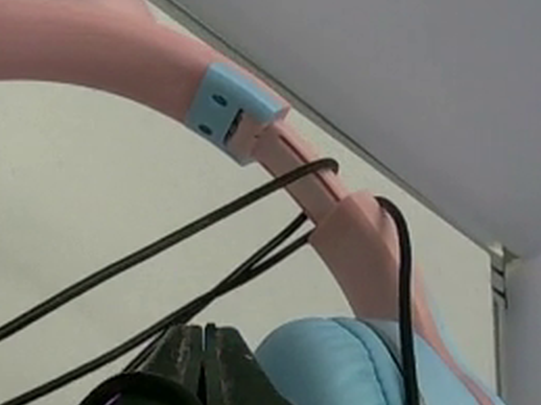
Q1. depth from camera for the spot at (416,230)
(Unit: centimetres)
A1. Approximately 84.8 cm.

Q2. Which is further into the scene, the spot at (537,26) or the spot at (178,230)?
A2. The more distant is the spot at (537,26).

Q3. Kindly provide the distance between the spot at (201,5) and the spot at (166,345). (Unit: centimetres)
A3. Roughly 67.7 cm in a straight line.

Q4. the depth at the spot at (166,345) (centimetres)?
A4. Roughly 13.0 cm from the viewpoint.

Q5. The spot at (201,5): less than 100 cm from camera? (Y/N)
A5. Y

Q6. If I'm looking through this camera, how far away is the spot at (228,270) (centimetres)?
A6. About 64.1 cm from the camera.

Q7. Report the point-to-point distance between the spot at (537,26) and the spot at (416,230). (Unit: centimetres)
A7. It's about 22.8 cm.

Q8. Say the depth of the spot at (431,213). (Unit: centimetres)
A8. Roughly 88.3 cm from the viewpoint.

